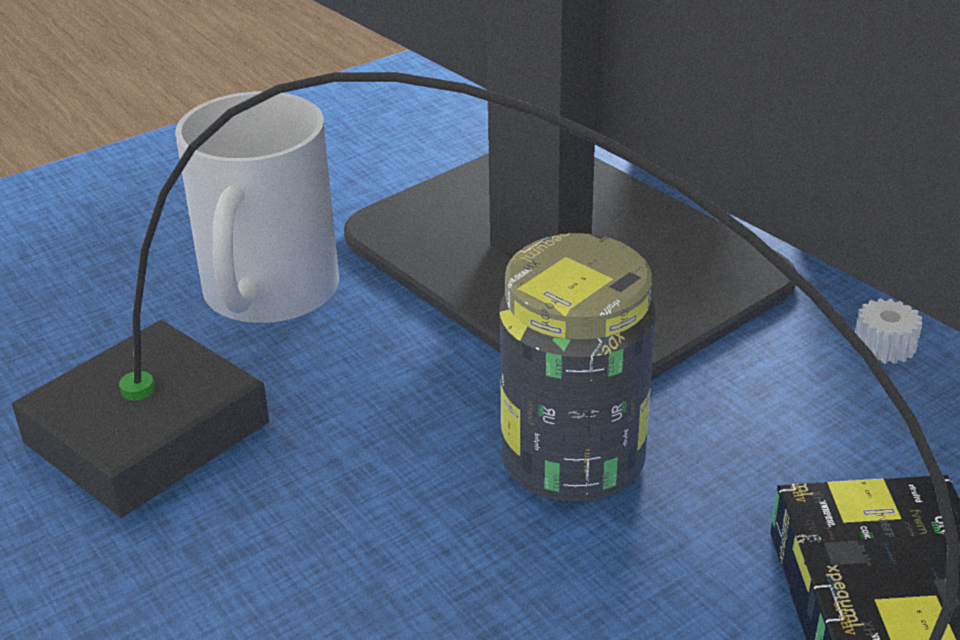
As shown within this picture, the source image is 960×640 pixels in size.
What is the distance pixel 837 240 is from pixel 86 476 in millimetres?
349

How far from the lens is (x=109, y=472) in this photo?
23.02 inches

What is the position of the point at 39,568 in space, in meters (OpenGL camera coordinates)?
(-0.189, -0.106, -0.577)

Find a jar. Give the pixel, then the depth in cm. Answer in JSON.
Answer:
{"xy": [576, 366], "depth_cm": 55.0}

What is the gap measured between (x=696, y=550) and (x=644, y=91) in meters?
0.220

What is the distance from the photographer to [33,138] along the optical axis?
2570 millimetres

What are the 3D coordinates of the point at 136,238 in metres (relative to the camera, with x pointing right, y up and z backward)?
(-0.201, 0.048, -0.788)

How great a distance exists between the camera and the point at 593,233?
764 millimetres

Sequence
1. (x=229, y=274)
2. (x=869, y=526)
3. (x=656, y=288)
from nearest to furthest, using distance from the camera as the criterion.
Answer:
(x=869, y=526) → (x=229, y=274) → (x=656, y=288)

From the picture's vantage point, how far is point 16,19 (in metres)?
3.025

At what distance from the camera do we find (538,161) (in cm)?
69.0

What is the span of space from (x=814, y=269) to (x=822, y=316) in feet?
0.146

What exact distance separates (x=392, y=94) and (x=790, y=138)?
0.403 meters

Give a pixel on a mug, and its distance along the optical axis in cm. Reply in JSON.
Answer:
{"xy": [261, 208], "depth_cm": 67.7}

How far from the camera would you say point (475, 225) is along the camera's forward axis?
77.3 centimetres

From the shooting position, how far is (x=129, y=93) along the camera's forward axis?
8.911ft

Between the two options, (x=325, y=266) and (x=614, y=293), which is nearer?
(x=614, y=293)

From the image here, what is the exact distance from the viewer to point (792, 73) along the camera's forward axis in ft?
1.876

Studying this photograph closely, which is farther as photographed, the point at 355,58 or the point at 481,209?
the point at 355,58
